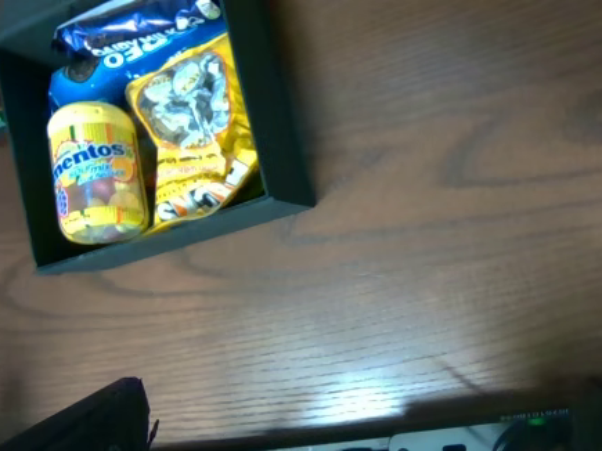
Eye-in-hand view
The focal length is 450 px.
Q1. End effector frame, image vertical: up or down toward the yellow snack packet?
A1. Up

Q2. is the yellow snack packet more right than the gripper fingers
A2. No

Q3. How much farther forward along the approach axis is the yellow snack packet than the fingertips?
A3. Approximately 26.0 cm

